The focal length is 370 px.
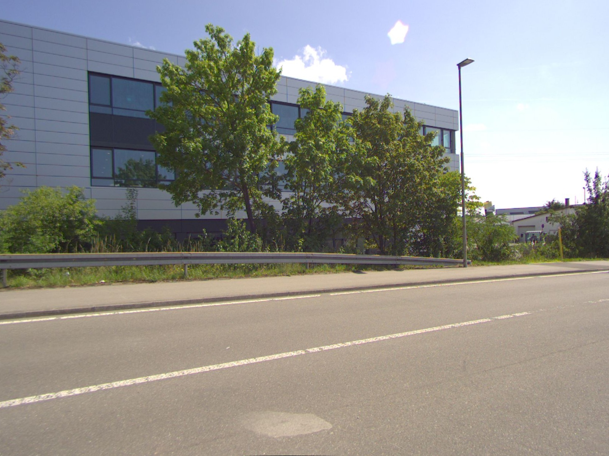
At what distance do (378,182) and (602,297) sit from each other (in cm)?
899

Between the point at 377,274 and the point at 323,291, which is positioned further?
the point at 377,274

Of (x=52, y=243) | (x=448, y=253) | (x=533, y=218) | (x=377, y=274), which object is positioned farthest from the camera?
(x=533, y=218)

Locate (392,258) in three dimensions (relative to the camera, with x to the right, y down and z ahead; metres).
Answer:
(3.34, 1.12, 14.30)

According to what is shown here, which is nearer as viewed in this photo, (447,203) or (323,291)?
(323,291)

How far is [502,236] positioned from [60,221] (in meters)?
19.0

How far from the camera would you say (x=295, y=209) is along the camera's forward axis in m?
15.1

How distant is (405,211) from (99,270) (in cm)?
1127

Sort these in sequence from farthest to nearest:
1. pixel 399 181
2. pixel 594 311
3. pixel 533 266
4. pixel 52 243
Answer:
1. pixel 399 181
2. pixel 533 266
3. pixel 52 243
4. pixel 594 311

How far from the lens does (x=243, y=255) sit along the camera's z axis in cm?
1115

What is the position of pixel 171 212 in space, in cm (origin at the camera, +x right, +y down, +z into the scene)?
(-878, -96, 2448)

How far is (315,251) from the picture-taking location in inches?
588

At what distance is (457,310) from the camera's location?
23.8ft

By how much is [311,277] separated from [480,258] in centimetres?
1045

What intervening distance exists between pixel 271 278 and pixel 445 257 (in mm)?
8655

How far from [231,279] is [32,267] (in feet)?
16.2

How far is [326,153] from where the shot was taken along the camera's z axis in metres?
14.6

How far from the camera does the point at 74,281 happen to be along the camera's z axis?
864 centimetres

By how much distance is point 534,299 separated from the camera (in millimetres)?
8647

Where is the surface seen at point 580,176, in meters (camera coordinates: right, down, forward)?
(17.67, -3.17, 24.69)

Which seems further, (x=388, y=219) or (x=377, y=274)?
(x=388, y=219)

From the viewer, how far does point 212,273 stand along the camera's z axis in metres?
10.9

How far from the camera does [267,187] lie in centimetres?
1507
